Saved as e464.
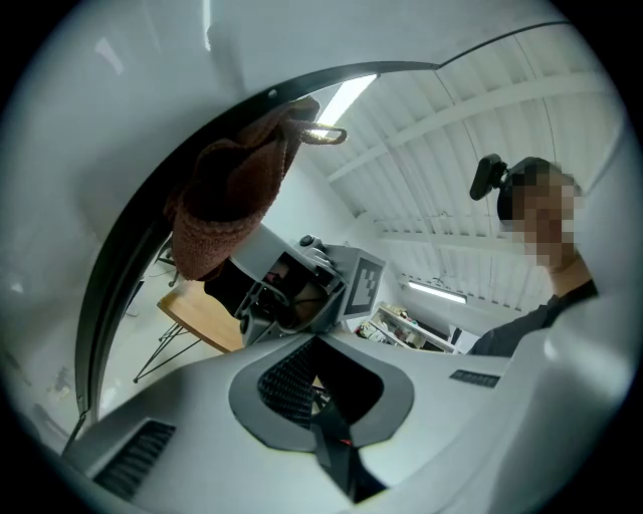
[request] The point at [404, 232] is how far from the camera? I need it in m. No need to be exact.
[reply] 2.4
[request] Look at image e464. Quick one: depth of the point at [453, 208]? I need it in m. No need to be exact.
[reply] 1.4
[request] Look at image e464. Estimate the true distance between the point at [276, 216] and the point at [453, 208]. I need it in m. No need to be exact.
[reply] 2.4
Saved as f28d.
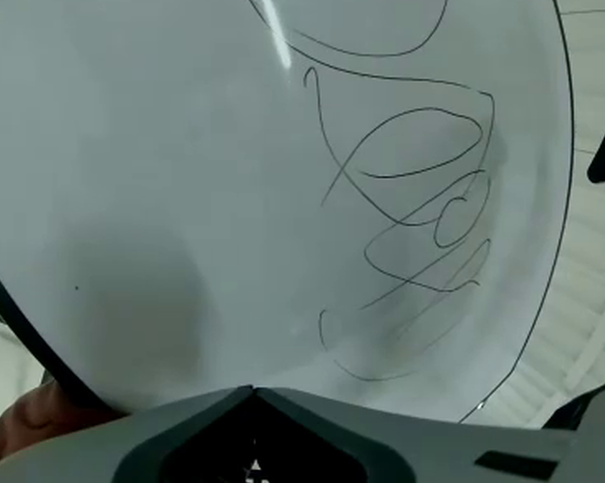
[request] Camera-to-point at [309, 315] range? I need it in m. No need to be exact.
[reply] 0.2
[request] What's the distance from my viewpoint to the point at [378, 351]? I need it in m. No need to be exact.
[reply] 0.3
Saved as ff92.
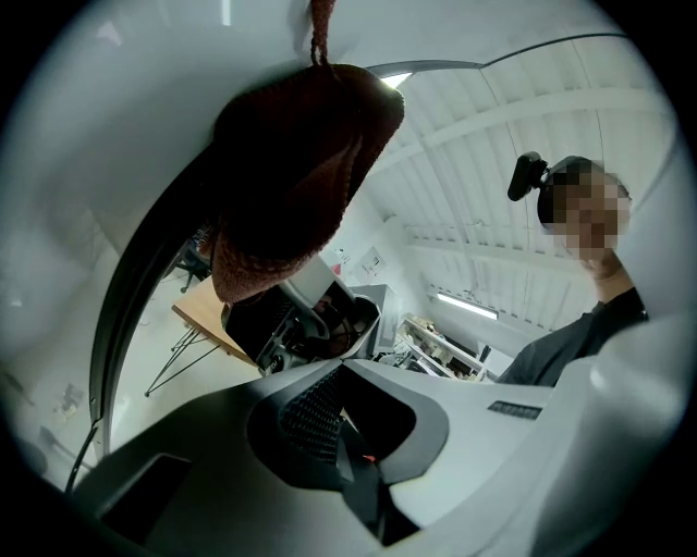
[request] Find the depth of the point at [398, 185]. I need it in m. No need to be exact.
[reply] 2.2
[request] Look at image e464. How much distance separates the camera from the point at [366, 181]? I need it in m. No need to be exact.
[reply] 2.2
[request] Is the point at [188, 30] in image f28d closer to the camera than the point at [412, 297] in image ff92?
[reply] Yes
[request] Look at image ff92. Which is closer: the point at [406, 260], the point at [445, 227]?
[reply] point at [445, 227]
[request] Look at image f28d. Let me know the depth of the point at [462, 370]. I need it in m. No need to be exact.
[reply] 0.4
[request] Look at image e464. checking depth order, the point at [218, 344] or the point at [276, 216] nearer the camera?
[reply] point at [218, 344]
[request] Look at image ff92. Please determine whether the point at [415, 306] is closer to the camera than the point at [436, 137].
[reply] No
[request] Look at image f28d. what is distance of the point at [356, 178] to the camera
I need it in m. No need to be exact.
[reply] 0.2
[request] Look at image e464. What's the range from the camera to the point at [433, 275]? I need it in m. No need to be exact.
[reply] 2.7
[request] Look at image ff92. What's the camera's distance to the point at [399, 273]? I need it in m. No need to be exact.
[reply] 3.0
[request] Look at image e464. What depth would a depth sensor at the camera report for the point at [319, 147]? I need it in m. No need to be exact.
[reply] 2.2
